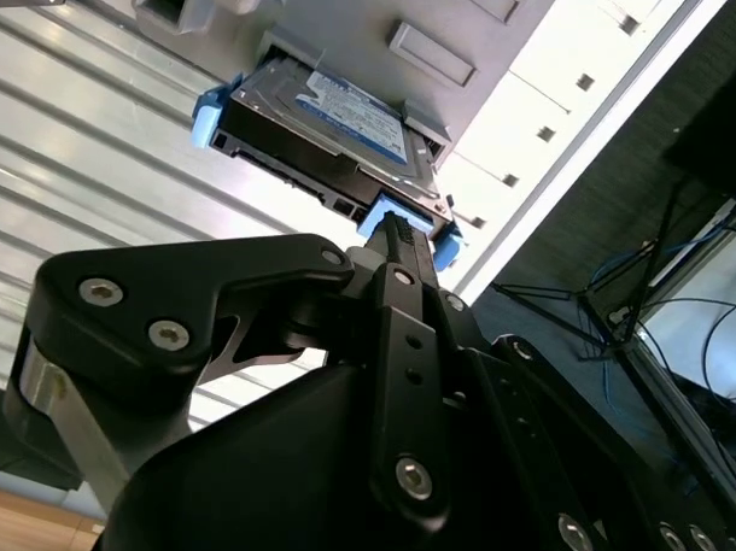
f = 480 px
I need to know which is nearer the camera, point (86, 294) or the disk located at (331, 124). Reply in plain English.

Comparing point (86, 294) with the disk located at (331, 124), the nearer to the camera is point (86, 294).

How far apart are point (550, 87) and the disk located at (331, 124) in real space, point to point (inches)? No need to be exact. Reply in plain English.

distance from point (550, 87) to the disk located at (331, 124) is roughly 7in

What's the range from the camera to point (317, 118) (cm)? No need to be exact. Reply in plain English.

The camera is separated from point (317, 118) by 20cm.

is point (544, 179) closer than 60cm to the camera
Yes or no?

Yes.

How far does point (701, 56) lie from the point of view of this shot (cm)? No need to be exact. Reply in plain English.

Point (701, 56) has a depth from the camera of 105cm.

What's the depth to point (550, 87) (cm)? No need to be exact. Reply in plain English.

From where the picture was taken, point (550, 87) is about 32cm away.

